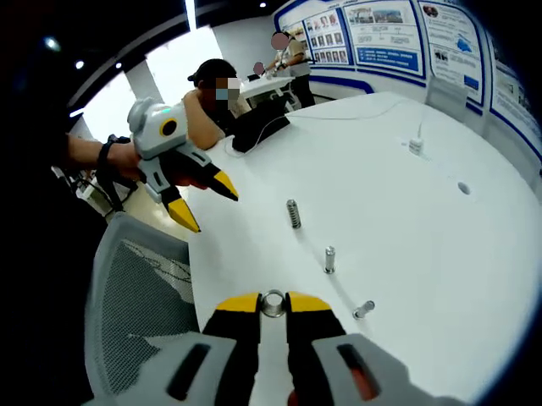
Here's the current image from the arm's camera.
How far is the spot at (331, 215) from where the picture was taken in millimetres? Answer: 295 mm
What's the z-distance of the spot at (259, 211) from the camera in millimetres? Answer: 343 mm
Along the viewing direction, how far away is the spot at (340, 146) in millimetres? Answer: 427 mm
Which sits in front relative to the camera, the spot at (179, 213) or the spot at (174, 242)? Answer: the spot at (179, 213)
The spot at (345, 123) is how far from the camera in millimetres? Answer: 519 mm
